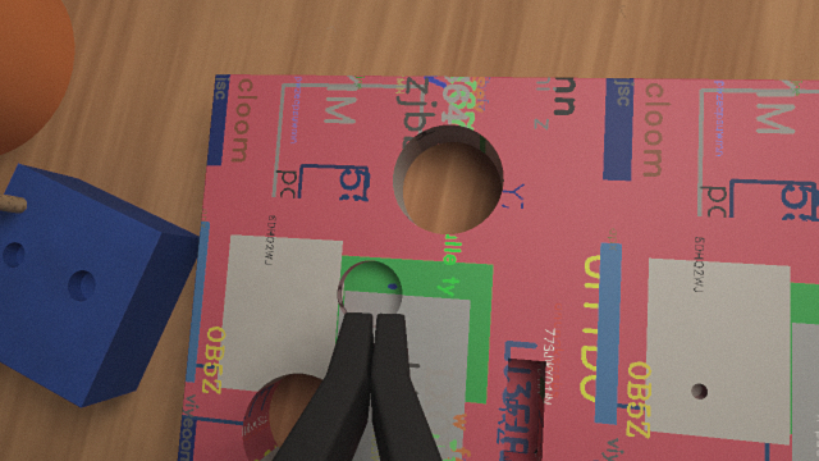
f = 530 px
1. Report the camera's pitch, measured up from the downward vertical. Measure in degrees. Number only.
10
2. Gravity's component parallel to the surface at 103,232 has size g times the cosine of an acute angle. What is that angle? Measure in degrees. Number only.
90
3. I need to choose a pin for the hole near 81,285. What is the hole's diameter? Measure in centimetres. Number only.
1
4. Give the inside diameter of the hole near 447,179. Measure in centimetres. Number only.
4
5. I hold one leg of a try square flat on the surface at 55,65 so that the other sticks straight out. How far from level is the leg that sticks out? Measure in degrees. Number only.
4
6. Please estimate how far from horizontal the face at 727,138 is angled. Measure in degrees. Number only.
0
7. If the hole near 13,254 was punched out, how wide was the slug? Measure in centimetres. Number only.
1
